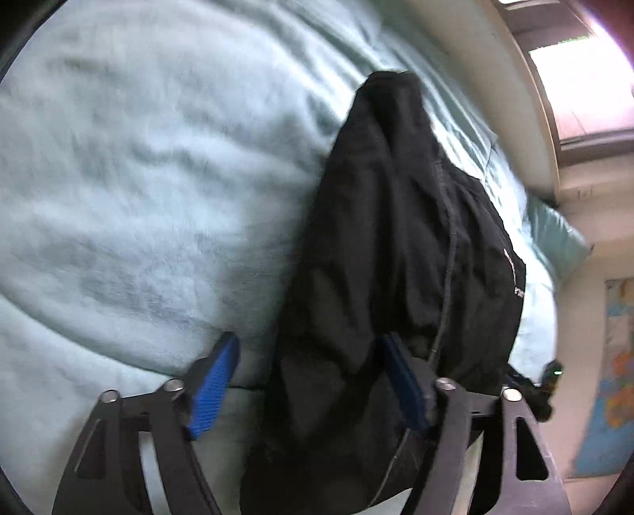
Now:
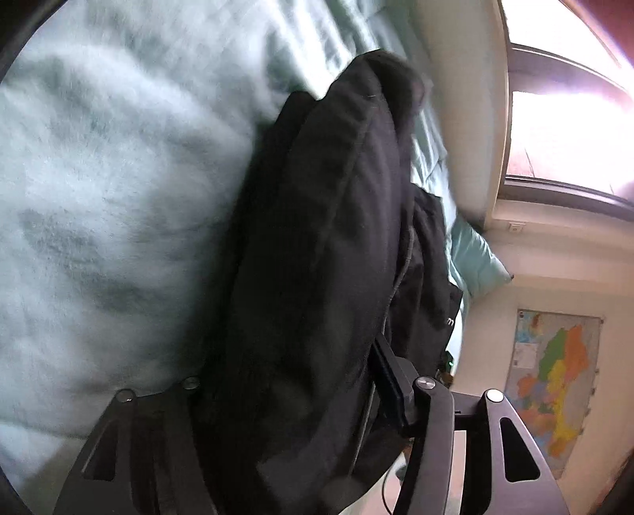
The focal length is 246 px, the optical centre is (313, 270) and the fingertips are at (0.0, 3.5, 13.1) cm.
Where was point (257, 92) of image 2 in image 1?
[314, 140]
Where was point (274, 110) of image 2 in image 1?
[329, 148]
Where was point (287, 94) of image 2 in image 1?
[335, 134]
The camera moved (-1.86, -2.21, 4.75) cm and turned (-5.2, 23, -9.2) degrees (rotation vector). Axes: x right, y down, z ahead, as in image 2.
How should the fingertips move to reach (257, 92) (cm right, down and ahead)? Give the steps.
In image 1: (314, 140)
Lens distortion: too large to triangulate
Estimated depth ≈ 11.7 cm
Right of the camera ≈ -3.4 cm
Down from the camera ≈ -10.8 cm
Offset = (right, down, depth) − fingertips = (-3.4, -10.8, 11.7) − (0.0, 3.5, 13.1) = (-3.4, -14.3, -1.4) cm
Between the fingers? no
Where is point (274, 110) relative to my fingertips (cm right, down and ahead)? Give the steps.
In image 1: (329, 148)
Lens distortion: too large to triangulate
Estimated depth ≈ 12.9 cm
Right of the camera ≈ -2.4 cm
Down from the camera ≈ -10.0 cm
Offset = (right, down, depth) − fingertips = (-2.4, -10.0, 12.9) − (0.0, 3.5, 13.1) = (-2.4, -13.5, -0.2) cm
Between the fingers? no
